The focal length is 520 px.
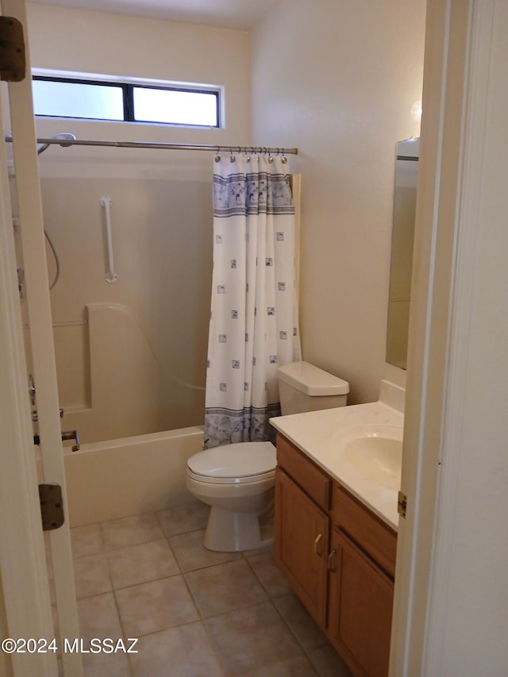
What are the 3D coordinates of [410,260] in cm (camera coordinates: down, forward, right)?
(-29, 196, 59)

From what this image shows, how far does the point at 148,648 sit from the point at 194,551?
0.59 meters

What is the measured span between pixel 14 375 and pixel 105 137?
2673 mm

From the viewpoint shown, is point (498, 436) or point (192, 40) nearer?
point (498, 436)

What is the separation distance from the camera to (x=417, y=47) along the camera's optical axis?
1.82 metres

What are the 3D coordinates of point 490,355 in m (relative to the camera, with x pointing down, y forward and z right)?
(0.03, 0.98, 0.45)

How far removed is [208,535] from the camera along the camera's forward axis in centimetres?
249

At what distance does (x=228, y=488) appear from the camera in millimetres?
2277

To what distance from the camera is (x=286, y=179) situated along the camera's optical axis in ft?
8.68

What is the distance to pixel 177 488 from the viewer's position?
284 centimetres

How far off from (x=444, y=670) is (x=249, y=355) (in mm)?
1767

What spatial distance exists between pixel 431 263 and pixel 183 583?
1879mm

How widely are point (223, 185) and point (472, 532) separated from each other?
2.02 meters

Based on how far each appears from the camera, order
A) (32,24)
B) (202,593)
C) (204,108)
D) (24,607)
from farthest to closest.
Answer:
(204,108), (32,24), (202,593), (24,607)

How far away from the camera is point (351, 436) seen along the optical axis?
6.02ft

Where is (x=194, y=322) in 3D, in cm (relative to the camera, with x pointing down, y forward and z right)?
(-11, 350, -41)

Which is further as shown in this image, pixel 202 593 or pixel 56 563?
pixel 202 593

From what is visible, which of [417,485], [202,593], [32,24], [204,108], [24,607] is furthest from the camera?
[204,108]

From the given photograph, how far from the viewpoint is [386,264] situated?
209 cm

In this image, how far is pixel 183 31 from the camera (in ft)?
10.1

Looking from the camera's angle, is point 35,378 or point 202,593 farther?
point 202,593

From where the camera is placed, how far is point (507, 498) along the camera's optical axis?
108 cm

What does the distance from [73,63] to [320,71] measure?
1441 millimetres
